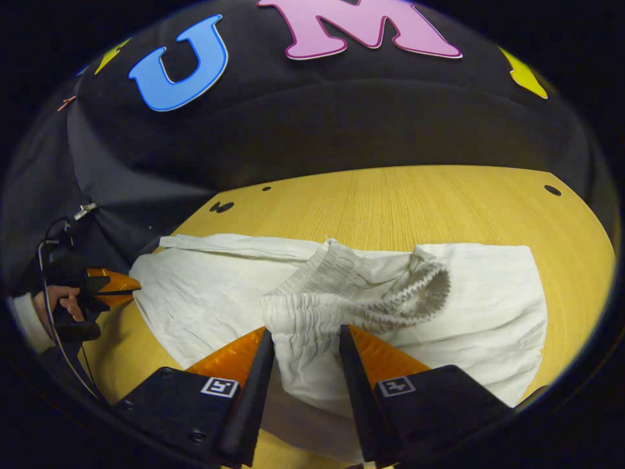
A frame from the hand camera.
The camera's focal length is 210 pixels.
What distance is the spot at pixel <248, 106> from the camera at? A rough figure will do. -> 376 mm.
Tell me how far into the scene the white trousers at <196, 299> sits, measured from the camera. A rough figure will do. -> 229 mm.
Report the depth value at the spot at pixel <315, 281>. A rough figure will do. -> 186 mm.
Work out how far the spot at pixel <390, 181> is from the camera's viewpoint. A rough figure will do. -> 411 mm.
